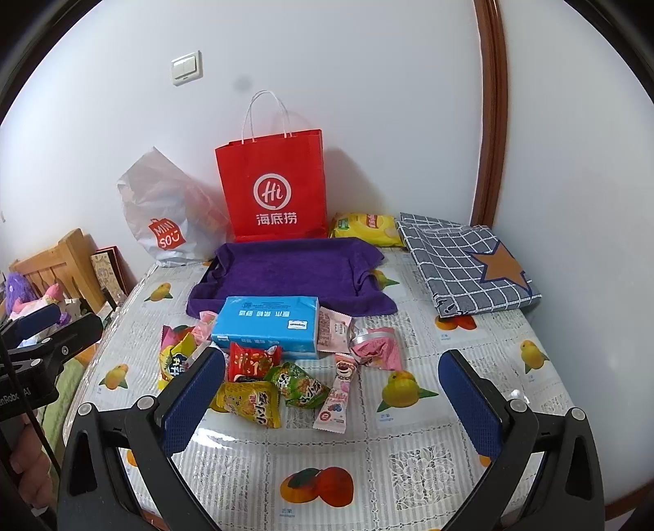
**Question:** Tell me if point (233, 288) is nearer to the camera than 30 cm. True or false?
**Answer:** False

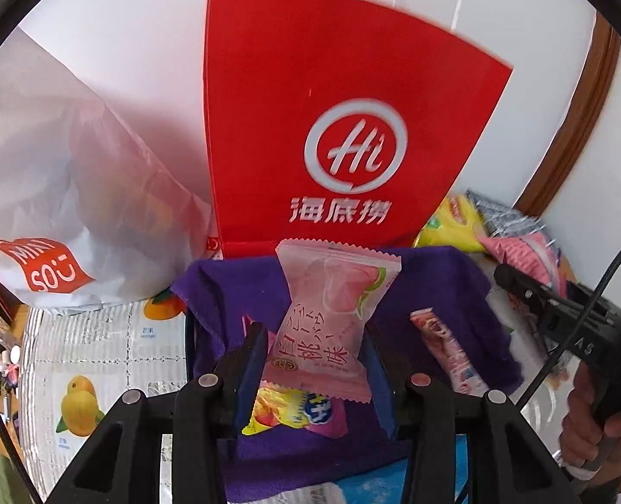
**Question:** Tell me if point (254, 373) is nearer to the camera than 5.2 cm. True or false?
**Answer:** False

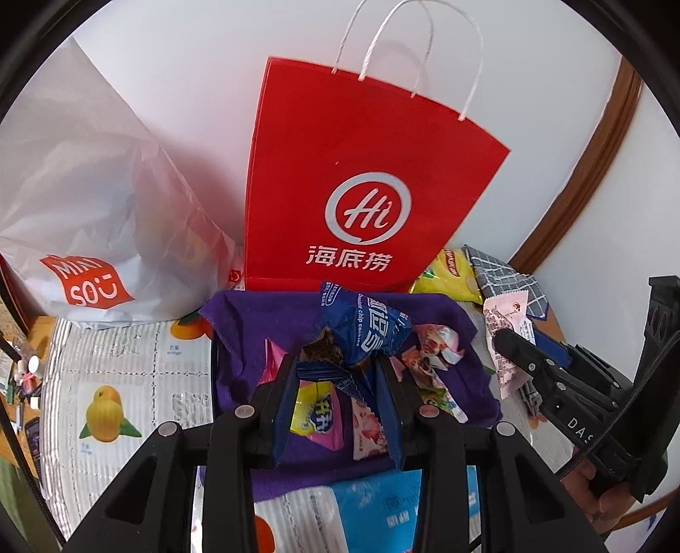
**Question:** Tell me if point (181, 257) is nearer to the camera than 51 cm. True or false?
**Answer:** True

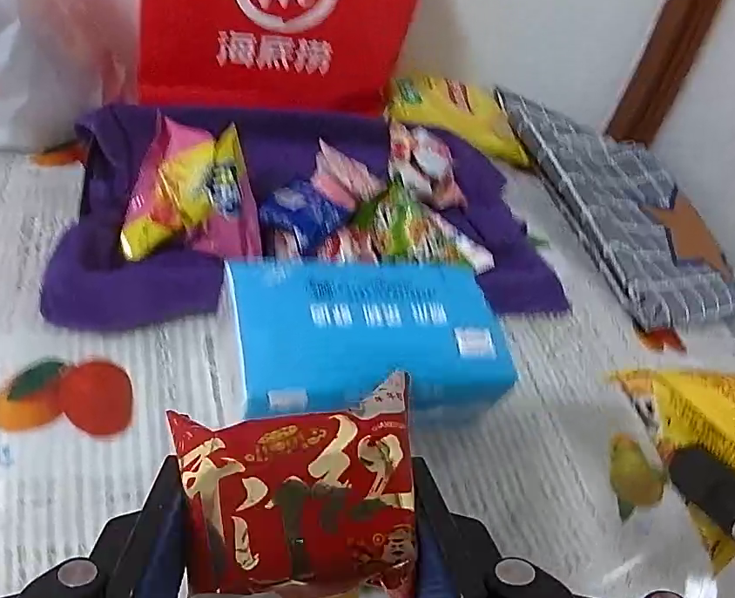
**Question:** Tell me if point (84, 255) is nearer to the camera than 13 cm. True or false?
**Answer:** False

